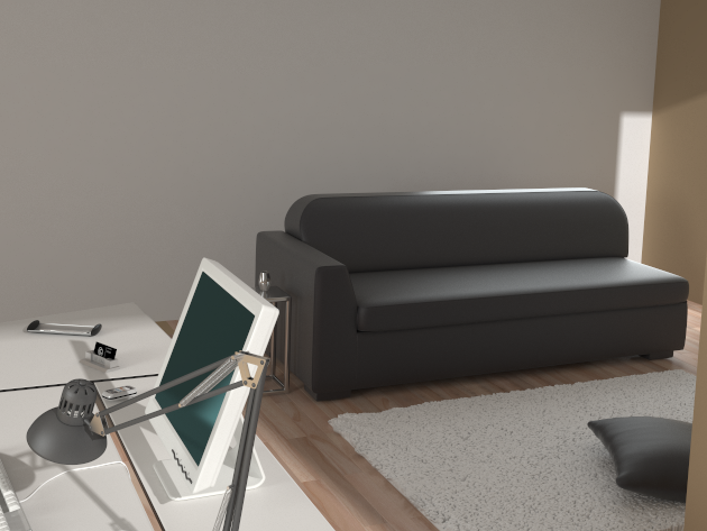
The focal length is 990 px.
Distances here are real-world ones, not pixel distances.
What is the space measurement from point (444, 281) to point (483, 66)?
6.52 ft

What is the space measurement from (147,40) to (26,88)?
27.3 inches

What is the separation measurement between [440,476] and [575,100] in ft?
12.2

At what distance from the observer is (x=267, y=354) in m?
5.31

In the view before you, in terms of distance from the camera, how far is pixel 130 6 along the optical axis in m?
5.49

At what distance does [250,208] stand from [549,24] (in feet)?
7.84

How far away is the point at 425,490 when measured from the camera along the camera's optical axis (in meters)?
3.71

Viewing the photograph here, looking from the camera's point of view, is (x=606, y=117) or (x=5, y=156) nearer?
(x=5, y=156)

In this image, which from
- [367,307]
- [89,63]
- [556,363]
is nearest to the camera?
[367,307]

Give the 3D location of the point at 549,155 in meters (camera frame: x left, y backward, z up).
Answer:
(-1.36, -6.75, 0.76)

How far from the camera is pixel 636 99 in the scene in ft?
22.8

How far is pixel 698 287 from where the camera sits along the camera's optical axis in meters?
6.70

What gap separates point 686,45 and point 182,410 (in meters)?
5.53

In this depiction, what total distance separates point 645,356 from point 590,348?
1.42 feet

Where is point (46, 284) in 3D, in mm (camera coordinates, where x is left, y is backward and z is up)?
(1695, -5648, -98)

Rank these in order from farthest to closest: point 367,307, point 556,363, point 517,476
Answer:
point 556,363 → point 367,307 → point 517,476

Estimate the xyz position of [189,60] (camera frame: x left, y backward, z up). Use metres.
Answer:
(0.94, -5.67, 1.18)

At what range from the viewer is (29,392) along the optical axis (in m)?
2.69

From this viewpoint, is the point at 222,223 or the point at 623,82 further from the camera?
the point at 623,82

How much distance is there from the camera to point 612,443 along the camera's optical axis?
3806 millimetres

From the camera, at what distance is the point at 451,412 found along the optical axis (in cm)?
447

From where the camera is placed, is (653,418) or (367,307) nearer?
(653,418)

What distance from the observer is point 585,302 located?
200 inches
